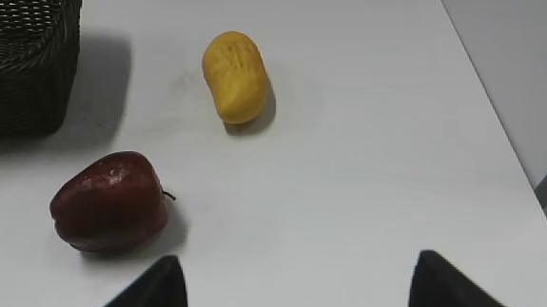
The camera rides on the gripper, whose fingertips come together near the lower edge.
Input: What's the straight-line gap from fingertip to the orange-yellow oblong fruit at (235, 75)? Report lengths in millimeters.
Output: About 355 millimeters from the orange-yellow oblong fruit at (235, 75).
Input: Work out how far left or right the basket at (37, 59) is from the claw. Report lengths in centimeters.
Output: Best guess: 20.1 centimeters left.
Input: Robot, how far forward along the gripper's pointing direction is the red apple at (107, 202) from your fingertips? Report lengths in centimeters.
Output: 20.6 centimeters or so.
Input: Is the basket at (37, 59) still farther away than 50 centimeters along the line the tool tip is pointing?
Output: No
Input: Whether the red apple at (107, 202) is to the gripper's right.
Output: No
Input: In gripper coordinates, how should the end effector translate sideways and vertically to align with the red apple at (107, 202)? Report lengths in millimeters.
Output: In the gripper frame, pointing the fingers straight at the red apple at (107, 202) calls for a shift of 135 millimeters left and 70 millimeters down.
